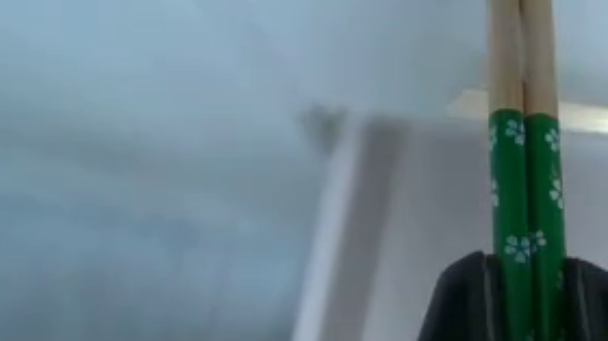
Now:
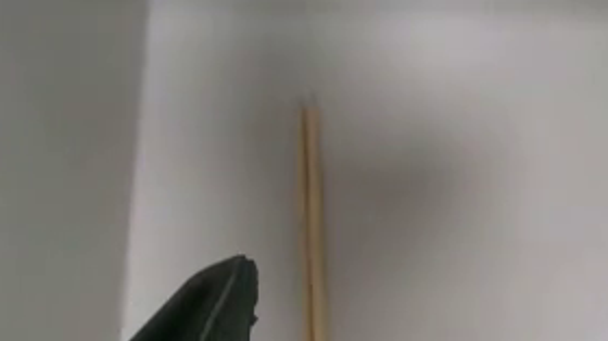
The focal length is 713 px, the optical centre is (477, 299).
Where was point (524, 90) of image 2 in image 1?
out of view
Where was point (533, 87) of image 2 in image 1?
out of view
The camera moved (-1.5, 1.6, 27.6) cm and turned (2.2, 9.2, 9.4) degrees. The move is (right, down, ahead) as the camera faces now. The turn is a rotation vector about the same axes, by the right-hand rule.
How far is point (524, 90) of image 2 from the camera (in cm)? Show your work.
In image 1: out of view, so can't triangulate
Depth ~ 41.5 cm
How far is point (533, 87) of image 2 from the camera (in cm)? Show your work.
In image 1: out of view, so can't triangulate
Depth ~ 41.6 cm
